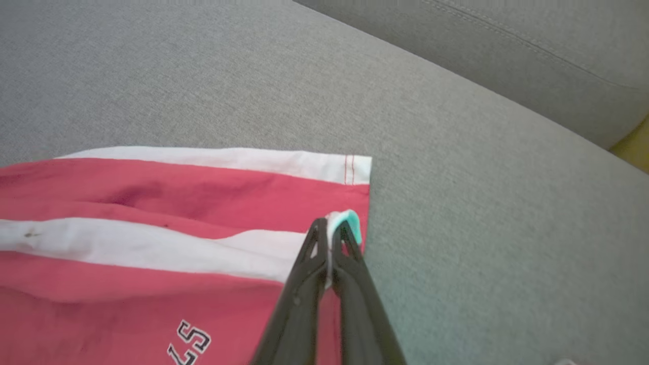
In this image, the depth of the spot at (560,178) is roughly 20.6 centimetres.
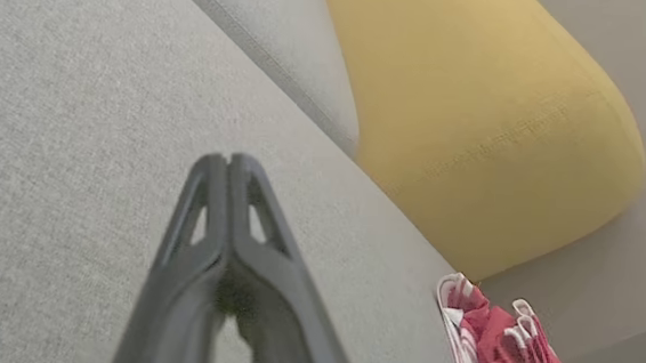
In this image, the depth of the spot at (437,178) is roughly 84.7 centimetres.
